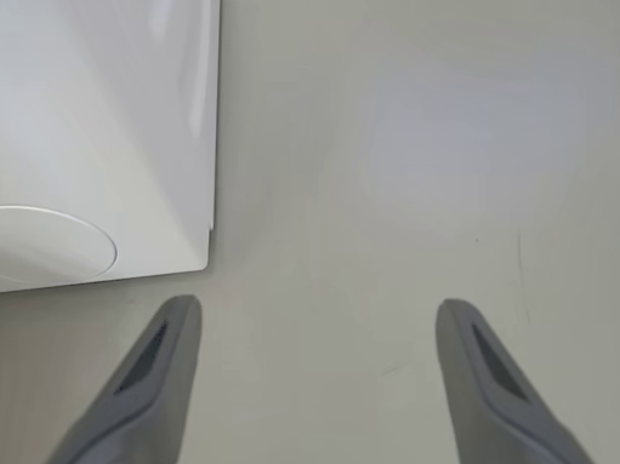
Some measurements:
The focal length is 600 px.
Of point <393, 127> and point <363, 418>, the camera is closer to point <363, 418>.
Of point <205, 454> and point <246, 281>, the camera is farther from point <246, 281>.
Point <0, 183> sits 333 mm from the camera.
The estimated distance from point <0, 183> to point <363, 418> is 265 mm.
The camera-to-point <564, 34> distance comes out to 554 mm.
